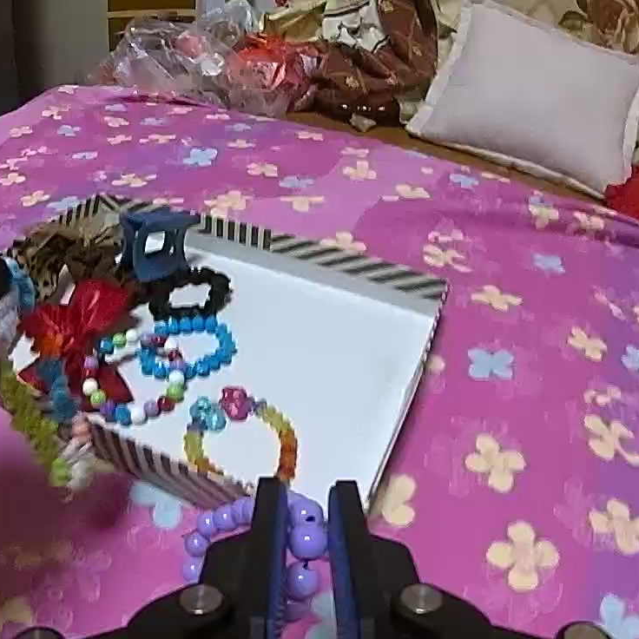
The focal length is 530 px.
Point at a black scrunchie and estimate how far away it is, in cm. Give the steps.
Location: (160, 291)
Edges: (149, 296), (230, 290)
Size in pixels = sqrt((230 - 149)^2 + (296 - 290)^2) = 81 px
Real size ≈ 6.1 cm
Distance = focal length * real size / size in pixels = 530 * 6.1 / 81 = 39.9 cm
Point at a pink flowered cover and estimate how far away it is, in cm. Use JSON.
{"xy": [628, 451], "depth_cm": 30.7}
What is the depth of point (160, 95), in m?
0.852
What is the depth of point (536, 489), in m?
0.284
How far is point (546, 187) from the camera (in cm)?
76.6
